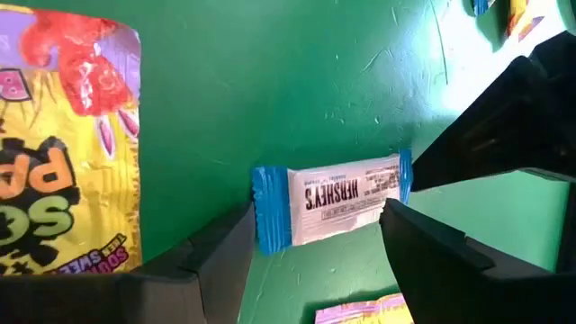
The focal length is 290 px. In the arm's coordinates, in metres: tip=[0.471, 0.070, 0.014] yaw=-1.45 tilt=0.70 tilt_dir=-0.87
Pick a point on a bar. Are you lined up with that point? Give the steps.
Bar: at (333, 203)
Where the gripper would land if it went straight down: (303, 208)
Gap right in the image ≈ 0.015 m
Gap up in the image ≈ 0.001 m
Image right, in the arm's axes = (cos(yaw), sin(yaw)) = (cos(-1.45), sin(-1.45)) = (0.121, -0.993)
Image up, in the arm's axes = (-sin(yaw), cos(yaw)) = (0.993, 0.121)
Move = gap right × image right + gap up × image up = 0.015 × (0.121, -0.993) + 0.001 × (0.993, 0.121) = (0.003, -0.015) m
New position = tip + move = (0.471, 0.070) + (0.003, -0.015) = (0.474, 0.055) m
Length of the move = √(0.003² + (-0.015)²) = 0.015 m
Lined up (within 0.02 m)? 0.015 < 0.02, so yes
